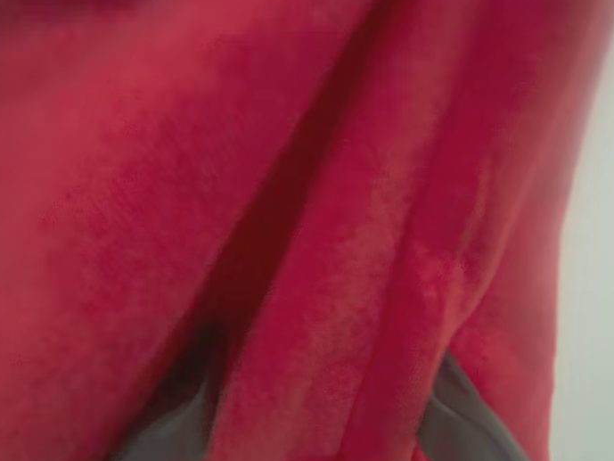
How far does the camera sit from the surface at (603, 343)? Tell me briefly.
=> The z-distance from the camera to the surface at (603, 343) is 0.489 m.
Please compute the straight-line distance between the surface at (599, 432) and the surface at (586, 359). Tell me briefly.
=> The 3D distance between the surface at (599, 432) and the surface at (586, 359) comes to 0.091 m.
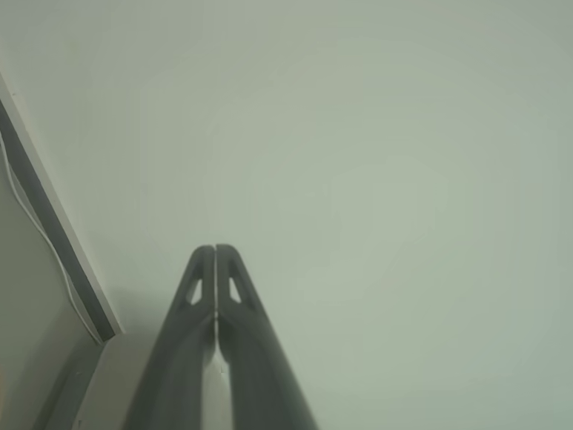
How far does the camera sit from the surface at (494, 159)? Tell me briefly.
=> The z-distance from the camera to the surface at (494, 159) is 0.687 m.
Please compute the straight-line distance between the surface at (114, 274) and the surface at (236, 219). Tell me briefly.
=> The 3D distance between the surface at (114, 274) and the surface at (236, 219) comes to 0.338 m.
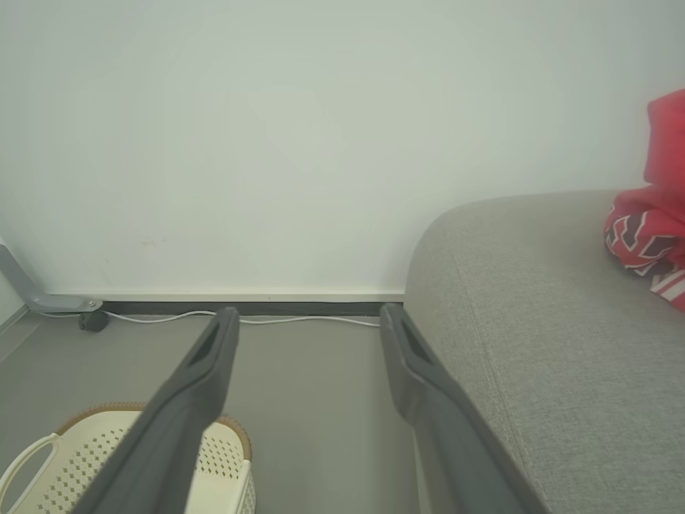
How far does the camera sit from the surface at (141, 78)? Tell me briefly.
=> The z-distance from the camera to the surface at (141, 78) is 0.576 m.
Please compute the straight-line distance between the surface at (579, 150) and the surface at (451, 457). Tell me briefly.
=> The 3D distance between the surface at (579, 150) and the surface at (451, 457) comes to 0.701 m.
